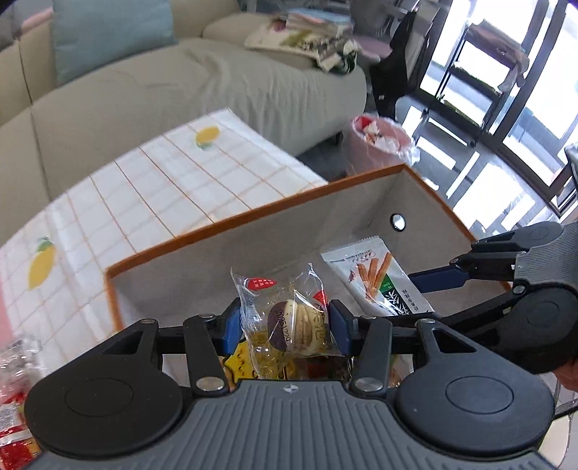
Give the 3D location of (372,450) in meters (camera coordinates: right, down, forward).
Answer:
(0.016, 0.040, 0.039)

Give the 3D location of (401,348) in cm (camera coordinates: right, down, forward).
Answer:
(4.1, 3.9, 8.9)

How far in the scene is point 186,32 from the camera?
2.636ft

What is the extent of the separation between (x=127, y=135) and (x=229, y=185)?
0.819 ft

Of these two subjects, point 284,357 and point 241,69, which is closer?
point 284,357

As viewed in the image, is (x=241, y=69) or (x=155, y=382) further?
(x=241, y=69)

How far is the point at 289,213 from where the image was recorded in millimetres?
215

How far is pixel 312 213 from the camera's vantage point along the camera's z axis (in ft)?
0.775

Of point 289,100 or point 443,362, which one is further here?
point 289,100

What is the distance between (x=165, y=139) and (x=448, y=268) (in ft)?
1.471

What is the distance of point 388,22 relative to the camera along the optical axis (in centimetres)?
81.2

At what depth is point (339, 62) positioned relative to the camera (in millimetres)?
719

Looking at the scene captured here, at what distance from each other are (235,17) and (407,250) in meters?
1.178

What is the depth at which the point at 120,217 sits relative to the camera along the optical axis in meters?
0.303

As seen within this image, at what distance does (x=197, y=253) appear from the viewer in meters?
0.187

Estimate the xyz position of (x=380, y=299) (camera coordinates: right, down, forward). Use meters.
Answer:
(0.070, 0.044, 0.198)

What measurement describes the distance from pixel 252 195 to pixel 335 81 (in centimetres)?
61.7

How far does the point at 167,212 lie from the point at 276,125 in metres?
0.444

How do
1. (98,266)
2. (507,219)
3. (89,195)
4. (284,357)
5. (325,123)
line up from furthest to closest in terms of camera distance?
(507,219), (325,123), (89,195), (98,266), (284,357)

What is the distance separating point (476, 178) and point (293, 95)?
159.0cm

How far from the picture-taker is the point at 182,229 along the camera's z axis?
307 millimetres

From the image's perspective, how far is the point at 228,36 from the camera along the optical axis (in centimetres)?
79.7

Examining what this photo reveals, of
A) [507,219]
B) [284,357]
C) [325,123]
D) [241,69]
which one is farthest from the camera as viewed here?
[507,219]
